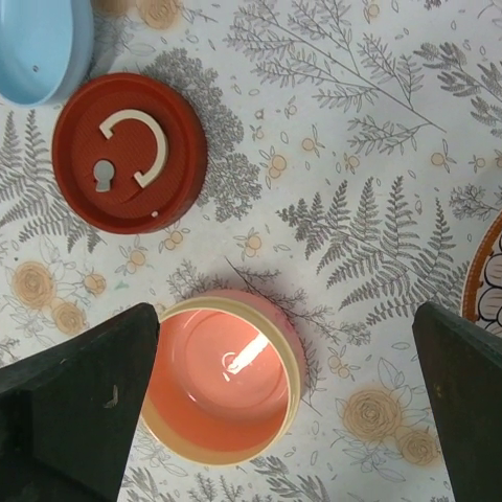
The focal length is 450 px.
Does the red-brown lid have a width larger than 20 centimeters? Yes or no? No.
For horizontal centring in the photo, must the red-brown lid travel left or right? right
